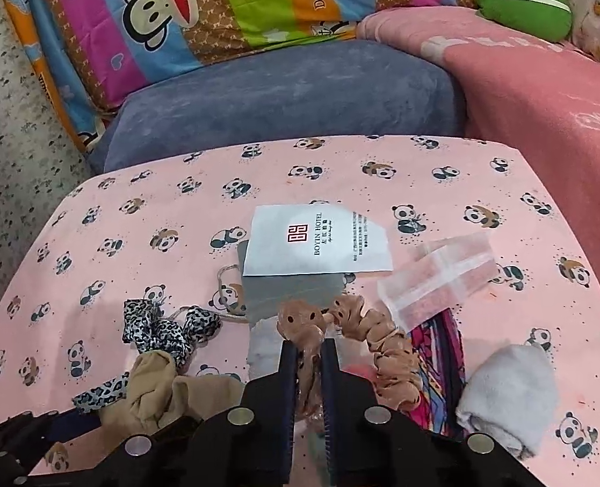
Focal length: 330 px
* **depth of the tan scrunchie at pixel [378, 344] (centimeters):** 13
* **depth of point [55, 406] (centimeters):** 20
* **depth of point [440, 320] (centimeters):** 20
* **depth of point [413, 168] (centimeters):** 33
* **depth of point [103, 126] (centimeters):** 80
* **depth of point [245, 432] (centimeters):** 7
